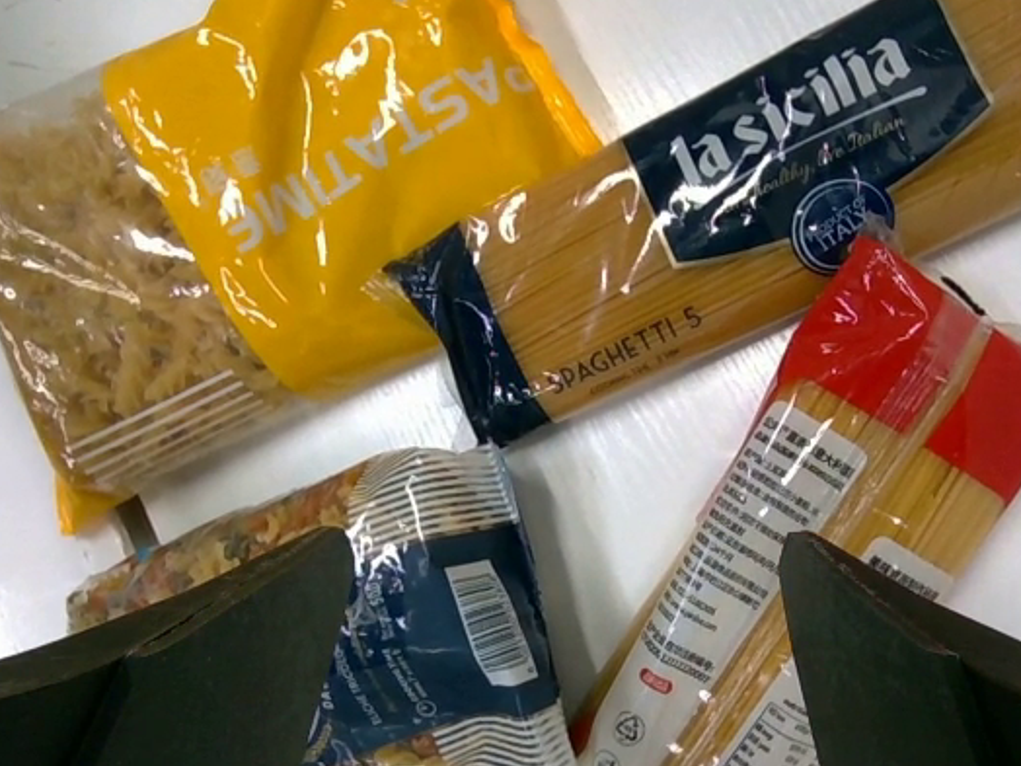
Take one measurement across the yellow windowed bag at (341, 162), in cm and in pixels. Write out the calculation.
Physical size: about 23.7 cm
Edge pixels: (1, 332), (547, 60)
Apparent size = sqrt((547 - 1)^2 + (332 - 60)^2) = 610 px
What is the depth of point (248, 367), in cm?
28.8
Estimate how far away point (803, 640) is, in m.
0.135
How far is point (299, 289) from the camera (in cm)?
27.3
